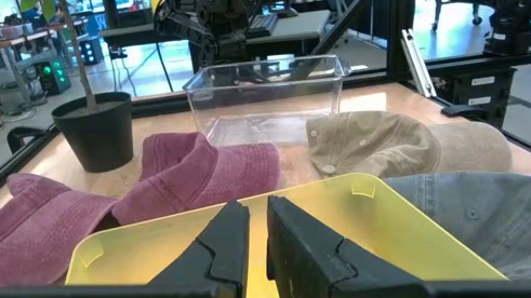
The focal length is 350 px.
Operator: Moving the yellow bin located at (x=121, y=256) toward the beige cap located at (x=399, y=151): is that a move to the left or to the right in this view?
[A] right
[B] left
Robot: [A] right
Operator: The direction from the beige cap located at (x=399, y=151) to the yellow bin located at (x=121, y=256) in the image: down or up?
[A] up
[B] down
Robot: [B] down
